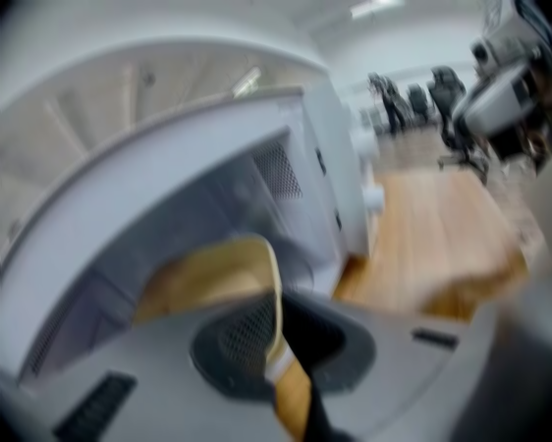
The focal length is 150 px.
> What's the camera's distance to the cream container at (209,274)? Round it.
Around 0.16m.
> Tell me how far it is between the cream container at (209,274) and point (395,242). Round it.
Around 0.29m.
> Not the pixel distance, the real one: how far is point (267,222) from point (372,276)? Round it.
Around 0.18m.
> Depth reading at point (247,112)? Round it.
Around 0.08m.
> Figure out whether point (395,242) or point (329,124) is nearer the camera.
Point (329,124).
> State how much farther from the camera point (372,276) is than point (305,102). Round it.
Around 0.07m.
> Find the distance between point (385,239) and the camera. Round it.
Around 0.23m.
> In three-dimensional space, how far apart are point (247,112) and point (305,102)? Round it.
Around 0.08m.
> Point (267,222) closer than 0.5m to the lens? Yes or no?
Yes.
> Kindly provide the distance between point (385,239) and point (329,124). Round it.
Around 0.22m.
